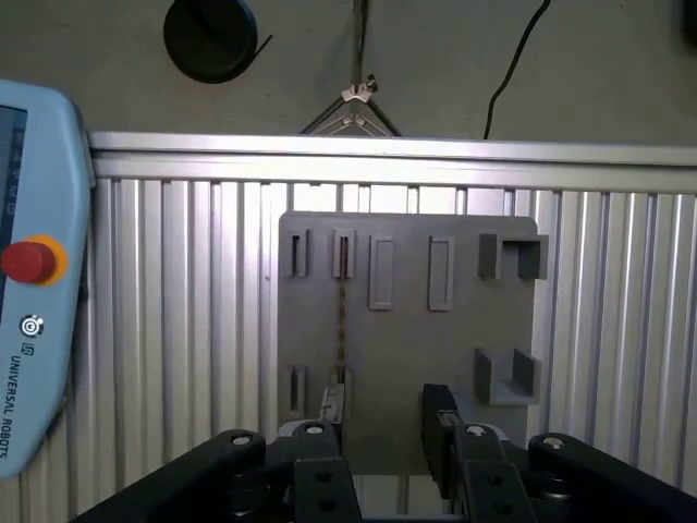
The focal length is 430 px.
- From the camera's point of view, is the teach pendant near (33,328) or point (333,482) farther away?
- The teach pendant near (33,328) is further away.
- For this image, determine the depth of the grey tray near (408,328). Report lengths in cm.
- Its depth is about 34.7 cm.
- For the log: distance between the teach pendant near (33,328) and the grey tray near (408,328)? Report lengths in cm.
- Approximately 28.3 cm.
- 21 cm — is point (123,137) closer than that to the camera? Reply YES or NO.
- NO
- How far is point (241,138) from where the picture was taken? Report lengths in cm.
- Somewhere near 34.0 cm.
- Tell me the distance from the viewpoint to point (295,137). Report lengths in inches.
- Estimated at 13.5 in.
